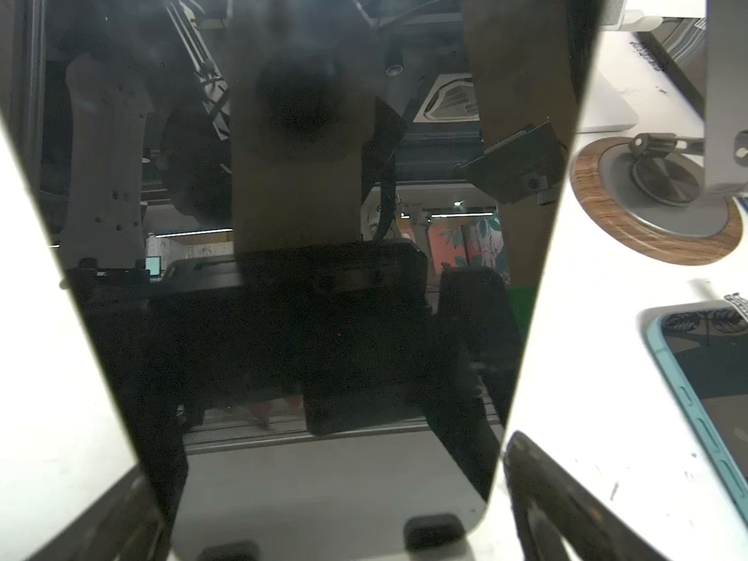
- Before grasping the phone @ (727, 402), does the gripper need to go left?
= nope
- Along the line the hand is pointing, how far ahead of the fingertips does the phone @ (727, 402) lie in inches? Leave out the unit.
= 1.4
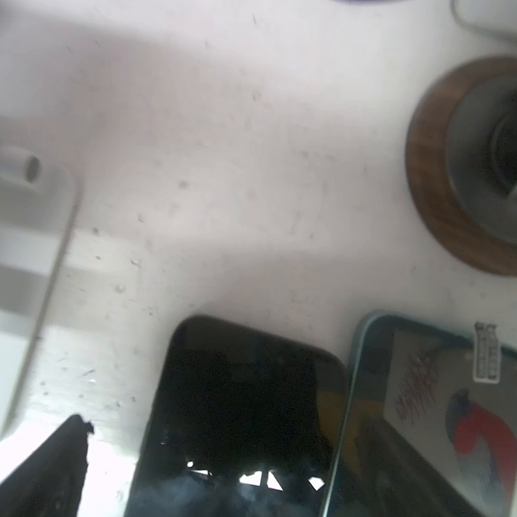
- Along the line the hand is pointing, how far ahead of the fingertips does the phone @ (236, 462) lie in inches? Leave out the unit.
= 0.6
